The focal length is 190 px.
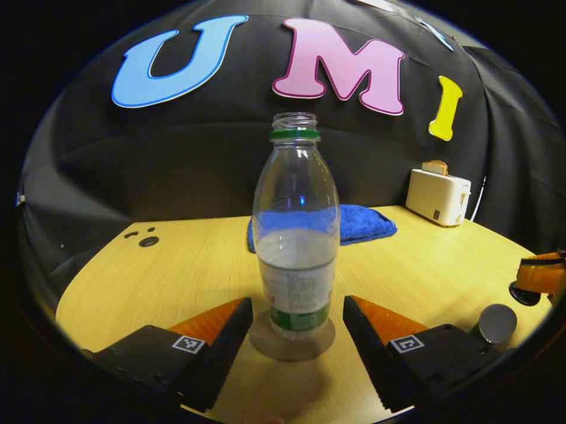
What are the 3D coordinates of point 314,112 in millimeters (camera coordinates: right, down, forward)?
(60, -230, 331)

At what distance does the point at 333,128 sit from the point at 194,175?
31.4 cm

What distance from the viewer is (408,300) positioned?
0.188m

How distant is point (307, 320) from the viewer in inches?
5.02

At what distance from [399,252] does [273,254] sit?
0.300m

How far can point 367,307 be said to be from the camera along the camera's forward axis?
0.369 feet

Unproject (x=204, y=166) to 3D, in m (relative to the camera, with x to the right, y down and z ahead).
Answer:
(-0.161, -0.105, 0.352)

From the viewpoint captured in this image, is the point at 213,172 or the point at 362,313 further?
the point at 213,172

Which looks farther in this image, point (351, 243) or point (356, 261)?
point (351, 243)

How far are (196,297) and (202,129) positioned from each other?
1.068ft

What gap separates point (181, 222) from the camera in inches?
16.33

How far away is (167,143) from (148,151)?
0.049 metres

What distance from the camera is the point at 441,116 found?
36.1cm

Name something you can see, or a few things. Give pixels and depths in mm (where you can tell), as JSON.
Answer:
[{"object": "wooden table", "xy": [169, 277], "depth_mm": 237}, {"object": "round coaster", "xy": [291, 344], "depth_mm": 145}, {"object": "white toaster", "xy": [437, 195], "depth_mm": 386}, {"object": "water bottle", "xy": [296, 235]}, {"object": "blue towel", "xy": [363, 221], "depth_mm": 372}, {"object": "round grey disc", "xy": [497, 322]}]

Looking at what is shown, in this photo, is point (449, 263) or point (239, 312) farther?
point (449, 263)

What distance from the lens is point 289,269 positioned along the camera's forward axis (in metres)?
0.108

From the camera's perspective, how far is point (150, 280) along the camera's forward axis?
224 mm

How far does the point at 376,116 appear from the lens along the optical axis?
1.162 feet
